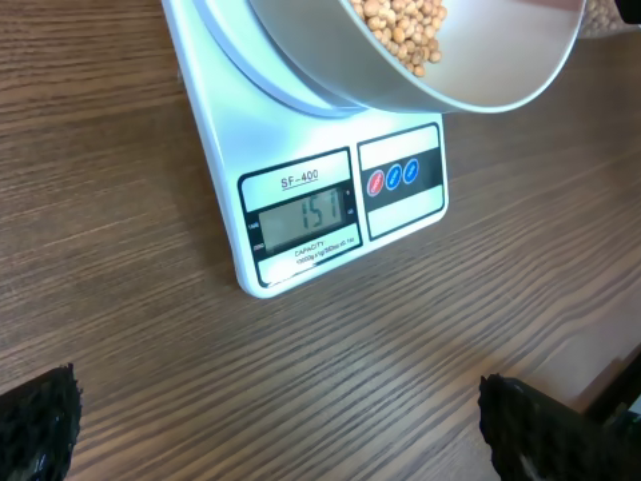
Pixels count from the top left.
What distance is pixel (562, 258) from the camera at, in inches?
roughly 15.8 in
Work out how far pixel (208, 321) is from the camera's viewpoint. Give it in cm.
roughly 20.7 cm
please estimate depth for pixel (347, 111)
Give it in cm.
roughly 20.9 cm
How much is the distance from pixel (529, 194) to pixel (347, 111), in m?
roughly 0.223 m
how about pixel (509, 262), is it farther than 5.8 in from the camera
yes
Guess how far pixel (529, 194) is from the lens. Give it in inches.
roughly 14.4 in
